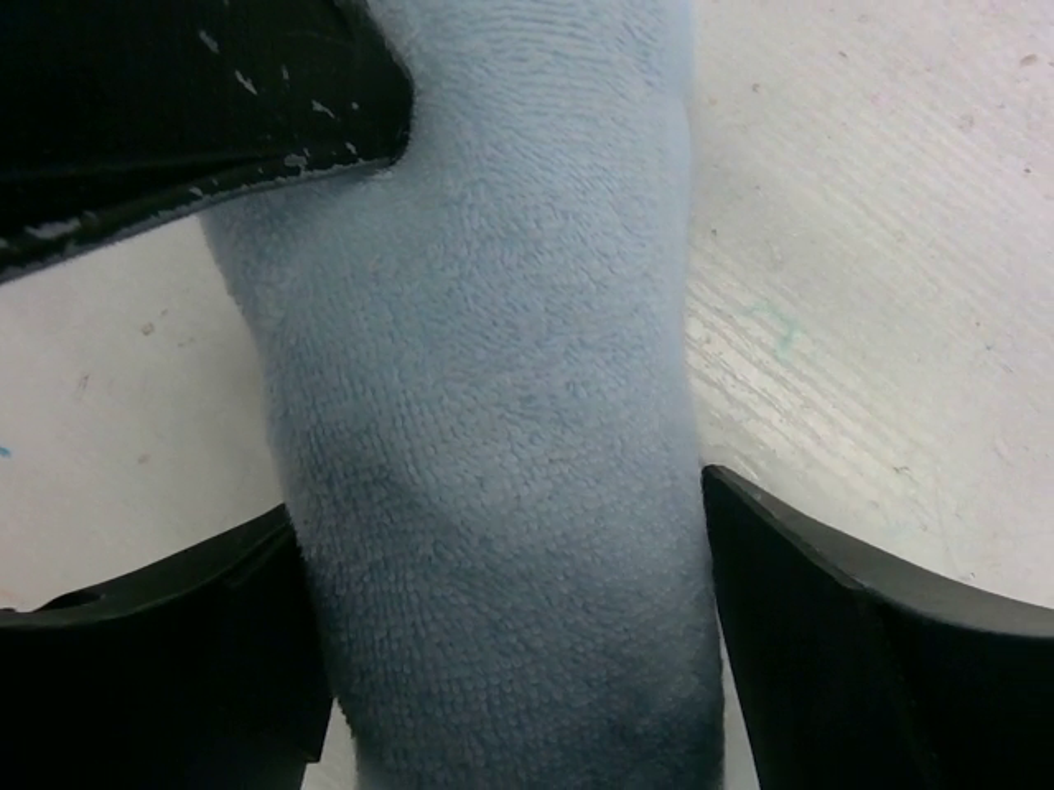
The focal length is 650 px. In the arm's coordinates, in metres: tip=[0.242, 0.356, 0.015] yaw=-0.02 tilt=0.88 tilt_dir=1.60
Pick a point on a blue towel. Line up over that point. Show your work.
Blue towel: at (463, 313)
Going straight down, the gripper lands at: (534, 483)
Offset right in the image ≈ -0.006 m
Offset up in the image ≈ 0.030 m
Image right, in the arm's axes = (cos(yaw), sin(yaw)) = (cos(-0.02), sin(-0.02)) = (1.000, -0.020)
Image up, in the arm's axes = (-sin(yaw), cos(yaw)) = (0.020, 1.000)
Move = offset right × image right + offset up × image up = -0.006 × (1.000, -0.020) + 0.030 × (0.020, 1.000) = (-0.005, 0.030) m
New position = tip + move = (0.242, 0.356) + (-0.005, 0.030) = (0.237, 0.386) m
Distance to move = √((-0.005)² + 0.030²) = 0.030 m
Lined up before the move (within 0.02 m)? 0.030 ≥ 0.02, so no
